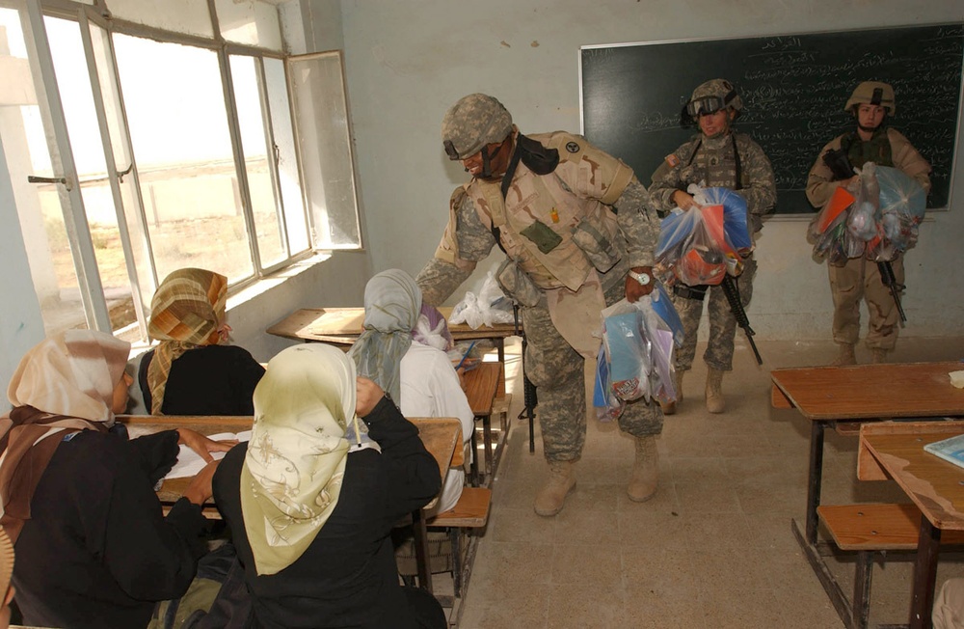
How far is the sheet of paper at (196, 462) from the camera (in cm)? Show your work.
Endpoints: (164, 478), (251, 431)
Real span ≈ 28.9 cm
Span in pixels = sqrt((251 - 164)^2 + (478 - 431)^2) = 99 px
Focal length ≈ 680 px
Distance = focal length * real span / span in pixels = 680 * 28.9 / 99 = 198.5 cm
